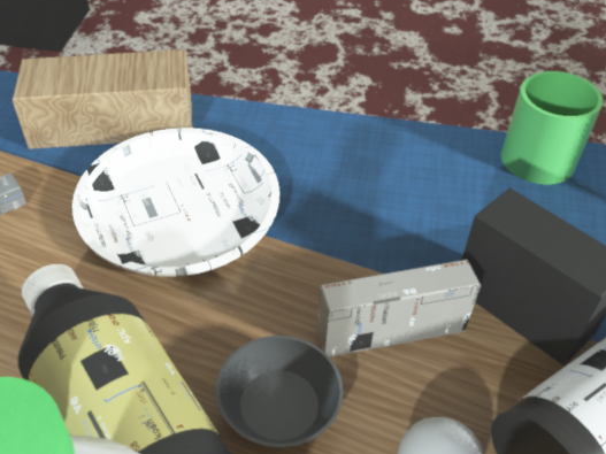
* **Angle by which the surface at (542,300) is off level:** 90 degrees
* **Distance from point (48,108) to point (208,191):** 12.7 centimetres
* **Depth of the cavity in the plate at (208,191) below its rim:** 1.1 centimetres
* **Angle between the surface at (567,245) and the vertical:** 90 degrees
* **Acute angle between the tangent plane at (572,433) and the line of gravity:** 85 degrees
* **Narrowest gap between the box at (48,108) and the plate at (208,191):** 0.8 centimetres
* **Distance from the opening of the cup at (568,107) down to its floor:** 5.2 centimetres
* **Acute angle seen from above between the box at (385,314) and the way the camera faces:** 74 degrees
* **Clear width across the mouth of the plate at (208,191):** 12.4 centimetres
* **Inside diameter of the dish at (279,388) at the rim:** 6.1 centimetres
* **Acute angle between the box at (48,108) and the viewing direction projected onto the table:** 81 degrees
